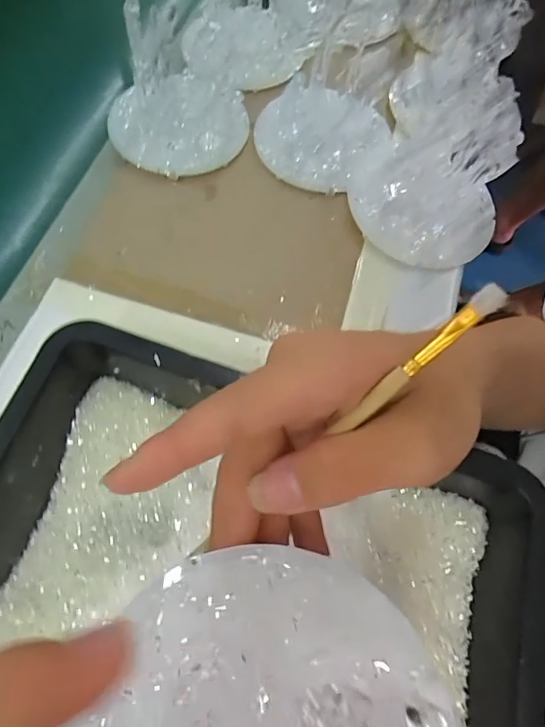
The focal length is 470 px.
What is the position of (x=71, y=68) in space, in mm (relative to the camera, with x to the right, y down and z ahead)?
(-513, -754, 1124)

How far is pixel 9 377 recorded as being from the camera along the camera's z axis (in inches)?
13.13

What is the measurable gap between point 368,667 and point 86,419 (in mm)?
200

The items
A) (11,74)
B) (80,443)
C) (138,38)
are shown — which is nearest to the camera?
(80,443)

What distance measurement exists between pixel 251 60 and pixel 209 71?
0.159ft

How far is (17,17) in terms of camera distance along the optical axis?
90.4cm

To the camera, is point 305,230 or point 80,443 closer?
point 80,443

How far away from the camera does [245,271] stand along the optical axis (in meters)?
0.39

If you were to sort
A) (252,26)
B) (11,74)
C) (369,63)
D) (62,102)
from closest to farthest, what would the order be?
(369,63)
(252,26)
(11,74)
(62,102)

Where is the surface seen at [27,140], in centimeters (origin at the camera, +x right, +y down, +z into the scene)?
(-70.8, -64.6, 128.5)

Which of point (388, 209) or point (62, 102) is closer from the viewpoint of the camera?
point (388, 209)

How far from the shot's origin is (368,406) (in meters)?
0.17

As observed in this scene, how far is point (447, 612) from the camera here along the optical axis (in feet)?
0.85

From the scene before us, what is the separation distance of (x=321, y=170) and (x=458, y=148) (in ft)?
0.38

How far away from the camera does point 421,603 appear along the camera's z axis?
0.856ft

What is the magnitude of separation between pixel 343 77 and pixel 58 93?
3.669ft

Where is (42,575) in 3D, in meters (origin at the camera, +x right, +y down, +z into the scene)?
(-0.133, 0.122, 0.278)

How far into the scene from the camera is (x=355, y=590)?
0.18 metres

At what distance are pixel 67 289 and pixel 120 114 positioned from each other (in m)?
0.18

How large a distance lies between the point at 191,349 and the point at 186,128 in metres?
0.20

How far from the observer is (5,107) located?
1.14 metres

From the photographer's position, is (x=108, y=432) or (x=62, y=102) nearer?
(x=108, y=432)

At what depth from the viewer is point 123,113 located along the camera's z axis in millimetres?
417
